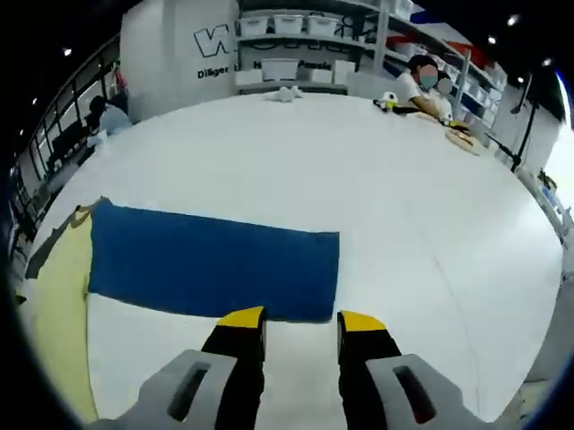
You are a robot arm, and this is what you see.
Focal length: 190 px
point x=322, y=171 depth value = 273 millimetres
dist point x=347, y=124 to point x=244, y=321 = 496 millimetres
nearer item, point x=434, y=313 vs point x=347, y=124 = Point x=434, y=313
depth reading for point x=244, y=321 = 86 millimetres
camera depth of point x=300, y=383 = 100 millimetres
